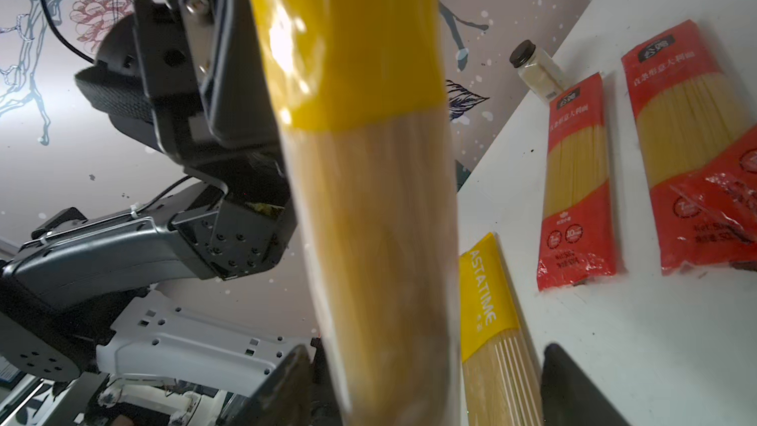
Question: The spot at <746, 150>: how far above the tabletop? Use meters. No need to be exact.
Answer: About 0.04 m

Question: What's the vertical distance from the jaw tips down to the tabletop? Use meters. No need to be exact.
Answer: About 0.24 m

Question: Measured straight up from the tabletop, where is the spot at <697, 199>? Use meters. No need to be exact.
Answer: About 0.03 m

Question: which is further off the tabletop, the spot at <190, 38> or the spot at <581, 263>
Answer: The spot at <190, 38>

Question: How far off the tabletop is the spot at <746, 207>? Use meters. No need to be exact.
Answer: About 0.03 m

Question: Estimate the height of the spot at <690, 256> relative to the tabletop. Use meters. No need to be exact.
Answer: About 0.02 m

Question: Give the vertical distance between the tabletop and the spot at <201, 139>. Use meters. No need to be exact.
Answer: About 0.33 m

